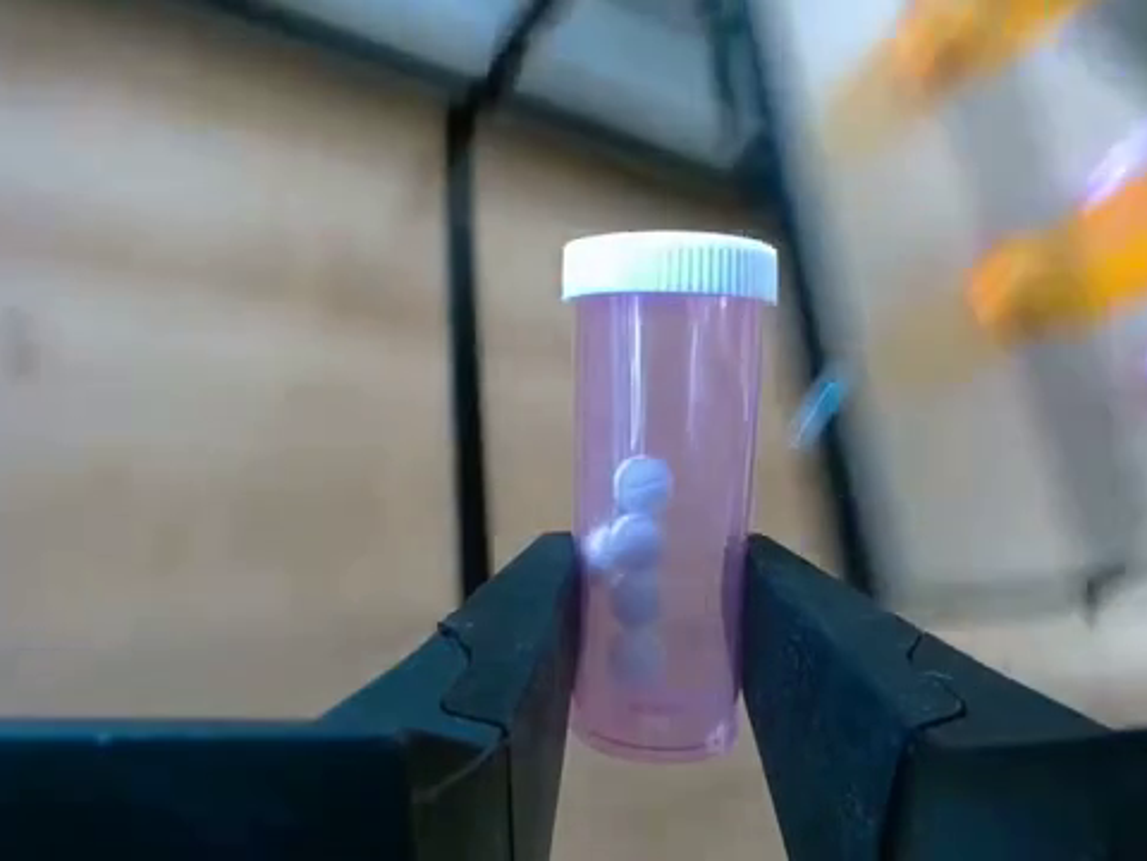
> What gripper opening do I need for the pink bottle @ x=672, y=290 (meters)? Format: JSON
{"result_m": 0.022}
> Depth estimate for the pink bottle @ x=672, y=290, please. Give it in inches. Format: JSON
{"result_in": 3.6}
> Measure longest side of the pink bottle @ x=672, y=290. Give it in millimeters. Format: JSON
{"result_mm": 65}
